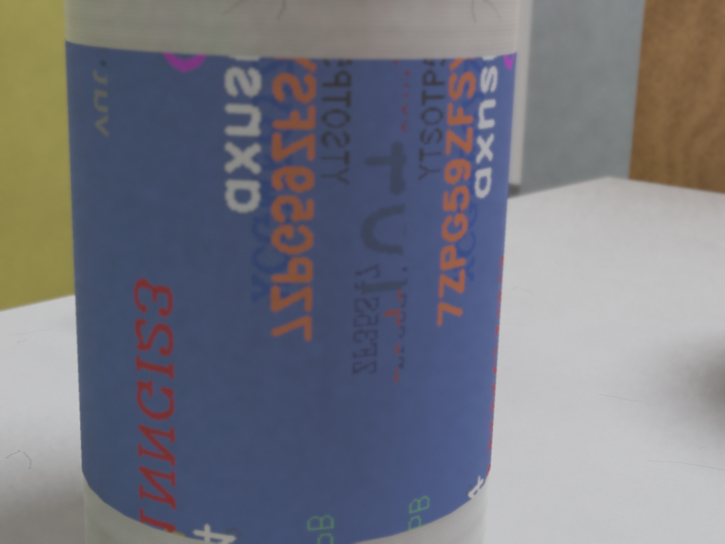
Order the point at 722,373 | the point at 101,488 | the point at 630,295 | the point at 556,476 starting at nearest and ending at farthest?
the point at 101,488, the point at 556,476, the point at 722,373, the point at 630,295

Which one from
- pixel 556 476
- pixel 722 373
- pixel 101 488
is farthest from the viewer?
pixel 722 373

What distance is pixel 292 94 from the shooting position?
0.405ft

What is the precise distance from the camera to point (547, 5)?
112.87 inches

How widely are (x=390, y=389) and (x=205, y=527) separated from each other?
0.029 meters

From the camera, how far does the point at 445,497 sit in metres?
0.147

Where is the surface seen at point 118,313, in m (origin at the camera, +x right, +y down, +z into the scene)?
(-0.031, 0.005, 0.138)

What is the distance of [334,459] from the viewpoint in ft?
0.445

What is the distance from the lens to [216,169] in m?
0.126

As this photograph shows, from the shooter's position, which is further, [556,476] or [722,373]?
[722,373]

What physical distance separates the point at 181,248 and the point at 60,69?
1.752ft

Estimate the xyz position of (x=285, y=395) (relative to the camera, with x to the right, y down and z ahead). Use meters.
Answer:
(-0.009, 0.015, 0.133)

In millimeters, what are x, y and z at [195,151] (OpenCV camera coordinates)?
(-19, -14, 127)

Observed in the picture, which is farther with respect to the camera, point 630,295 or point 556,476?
point 630,295

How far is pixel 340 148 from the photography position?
0.126m

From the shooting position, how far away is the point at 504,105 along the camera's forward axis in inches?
5.58

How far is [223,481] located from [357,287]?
3.0cm

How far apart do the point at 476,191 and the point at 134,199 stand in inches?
1.66

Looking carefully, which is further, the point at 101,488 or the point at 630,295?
the point at 630,295

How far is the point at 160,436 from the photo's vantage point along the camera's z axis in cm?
13.8

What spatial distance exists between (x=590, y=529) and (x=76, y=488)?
8.6 cm

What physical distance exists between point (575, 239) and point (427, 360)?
9.93 inches

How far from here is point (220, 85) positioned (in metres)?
0.124
